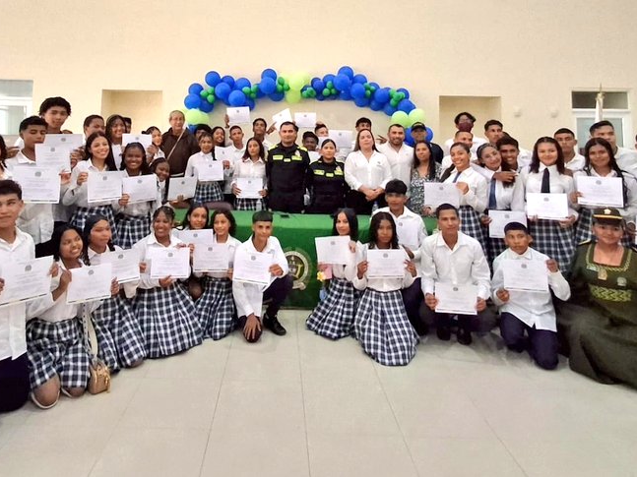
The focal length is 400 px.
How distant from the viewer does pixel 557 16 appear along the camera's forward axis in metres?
6.94

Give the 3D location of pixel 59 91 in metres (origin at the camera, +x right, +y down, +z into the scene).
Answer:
(-4.16, -2.35, 6.08)

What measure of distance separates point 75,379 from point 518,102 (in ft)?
23.7

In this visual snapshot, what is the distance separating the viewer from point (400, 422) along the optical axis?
207cm

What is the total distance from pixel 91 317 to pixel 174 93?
4.78 meters

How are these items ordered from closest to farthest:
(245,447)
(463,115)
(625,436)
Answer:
(245,447), (625,436), (463,115)

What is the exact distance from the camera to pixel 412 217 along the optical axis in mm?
3507

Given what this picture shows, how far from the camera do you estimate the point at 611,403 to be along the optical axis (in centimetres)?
246

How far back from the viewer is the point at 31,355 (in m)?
2.04

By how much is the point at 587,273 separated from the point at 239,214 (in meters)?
2.76

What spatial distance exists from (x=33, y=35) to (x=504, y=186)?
711 cm

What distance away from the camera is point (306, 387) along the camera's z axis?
238 centimetres

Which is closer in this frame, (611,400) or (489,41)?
(611,400)

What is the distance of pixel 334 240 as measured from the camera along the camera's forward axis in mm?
3056

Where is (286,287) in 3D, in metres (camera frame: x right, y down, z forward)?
(-0.27, 0.39, 3.21)

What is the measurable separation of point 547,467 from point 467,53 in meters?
6.51

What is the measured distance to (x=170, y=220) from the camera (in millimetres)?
2894

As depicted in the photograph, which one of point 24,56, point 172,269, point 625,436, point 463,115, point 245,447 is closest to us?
point 245,447

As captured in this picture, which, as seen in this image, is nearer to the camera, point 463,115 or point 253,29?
point 463,115

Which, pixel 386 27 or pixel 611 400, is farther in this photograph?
pixel 386 27

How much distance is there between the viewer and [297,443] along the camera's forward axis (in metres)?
1.84

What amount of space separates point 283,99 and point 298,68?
566 mm

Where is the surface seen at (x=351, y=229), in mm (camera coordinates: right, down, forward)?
(246, -69, 3231)
